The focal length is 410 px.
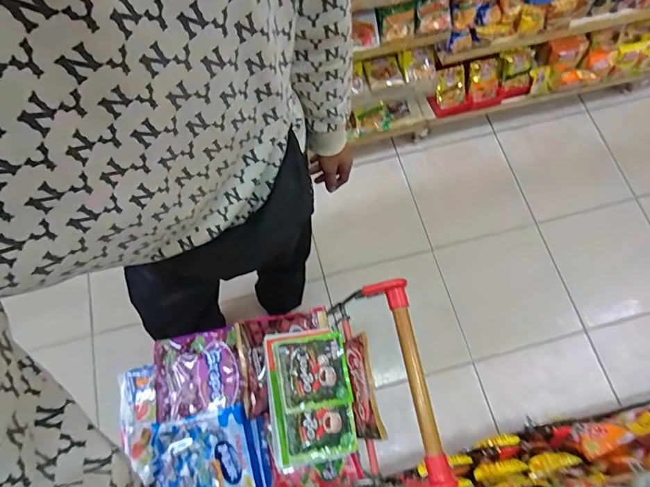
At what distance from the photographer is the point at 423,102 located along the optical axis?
149.0 centimetres

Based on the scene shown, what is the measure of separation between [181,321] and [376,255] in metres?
0.762

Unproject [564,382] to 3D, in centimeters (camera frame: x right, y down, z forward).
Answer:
(78.5, 45.6, 134.3)

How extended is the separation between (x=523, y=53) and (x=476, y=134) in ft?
1.041

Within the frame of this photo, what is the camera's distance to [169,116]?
29.3 cm

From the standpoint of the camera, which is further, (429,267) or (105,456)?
(429,267)

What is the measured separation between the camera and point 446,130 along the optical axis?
1.614 meters

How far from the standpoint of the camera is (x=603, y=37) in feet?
4.596

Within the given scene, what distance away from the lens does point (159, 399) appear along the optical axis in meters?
0.716

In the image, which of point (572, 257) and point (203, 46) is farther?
point (572, 257)

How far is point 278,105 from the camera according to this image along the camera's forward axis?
394 mm

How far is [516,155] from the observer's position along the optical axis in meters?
1.607

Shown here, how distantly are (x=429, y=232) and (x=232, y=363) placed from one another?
38.38 inches

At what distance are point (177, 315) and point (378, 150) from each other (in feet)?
3.412

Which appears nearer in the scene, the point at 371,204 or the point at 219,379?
the point at 219,379

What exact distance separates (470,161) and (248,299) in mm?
986

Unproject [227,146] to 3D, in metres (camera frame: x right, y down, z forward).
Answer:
(-0.088, -0.088, 0.370)

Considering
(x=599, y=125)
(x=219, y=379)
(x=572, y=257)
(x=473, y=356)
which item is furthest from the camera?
(x=599, y=125)

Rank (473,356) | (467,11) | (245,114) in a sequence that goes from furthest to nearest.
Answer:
(473,356)
(467,11)
(245,114)

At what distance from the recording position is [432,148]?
1595 millimetres

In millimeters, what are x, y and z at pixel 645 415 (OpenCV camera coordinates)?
(809, 434, 1037)

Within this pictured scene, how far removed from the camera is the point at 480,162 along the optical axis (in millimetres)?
1586

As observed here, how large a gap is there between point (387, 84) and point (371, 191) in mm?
403
